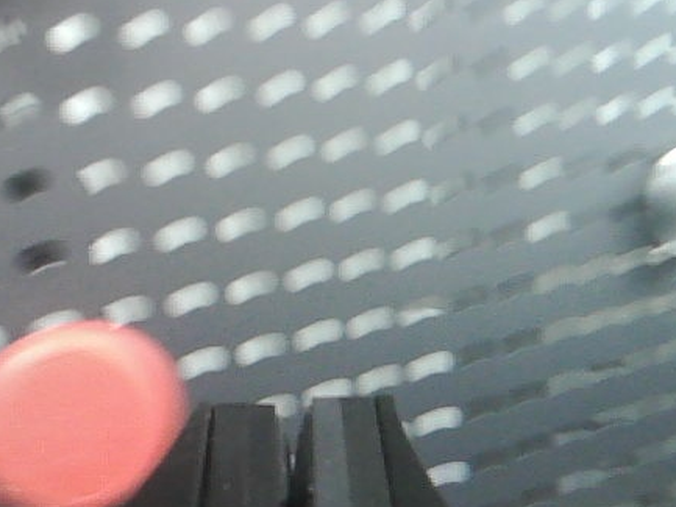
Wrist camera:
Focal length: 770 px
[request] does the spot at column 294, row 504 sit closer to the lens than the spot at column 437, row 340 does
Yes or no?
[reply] Yes
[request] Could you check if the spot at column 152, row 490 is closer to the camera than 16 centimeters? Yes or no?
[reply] Yes
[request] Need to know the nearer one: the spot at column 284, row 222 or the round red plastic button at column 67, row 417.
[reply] The round red plastic button at column 67, row 417
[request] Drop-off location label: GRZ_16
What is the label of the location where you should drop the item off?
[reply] The drop-off location label is GRZ_16.
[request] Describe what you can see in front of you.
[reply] A dark grey surface with rows of small slots fills most of the view, and many of the slots look bright. A smooth, round red object is at the lower left, next to dark gripper fingers at the bottom edge. Part of a pale, shiny object shows at the right edge, and the whole picture is rather blurry.
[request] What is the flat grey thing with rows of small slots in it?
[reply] It looks like a perforated panel or board.
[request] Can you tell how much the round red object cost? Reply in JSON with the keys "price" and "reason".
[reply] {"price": null, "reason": "The price can't be told from the photo."}
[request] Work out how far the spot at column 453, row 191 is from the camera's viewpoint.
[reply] 21.7 centimeters
